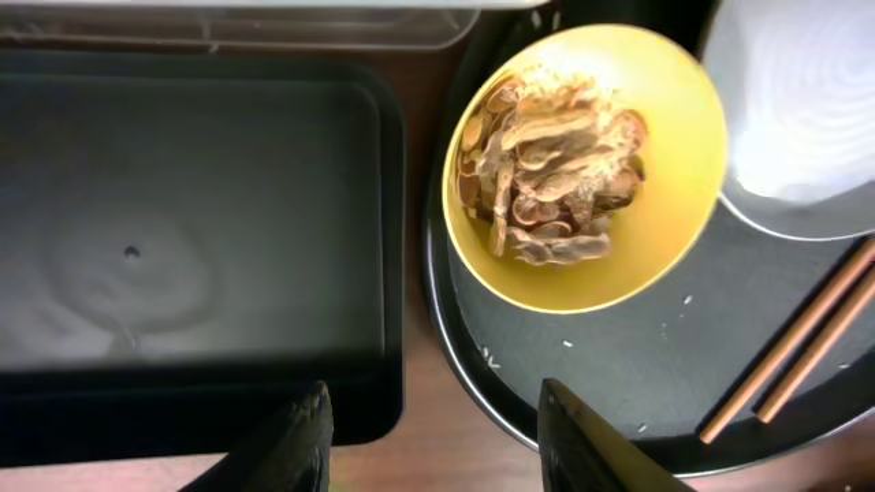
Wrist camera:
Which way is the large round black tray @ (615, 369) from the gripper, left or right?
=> right
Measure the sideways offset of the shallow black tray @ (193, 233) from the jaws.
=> left: 12.0 centimetres
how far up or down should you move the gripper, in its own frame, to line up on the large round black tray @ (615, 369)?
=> down: 12.2 centimetres
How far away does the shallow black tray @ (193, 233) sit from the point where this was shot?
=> 21.9 centimetres
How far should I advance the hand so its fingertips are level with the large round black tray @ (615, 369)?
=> 14.8 centimetres
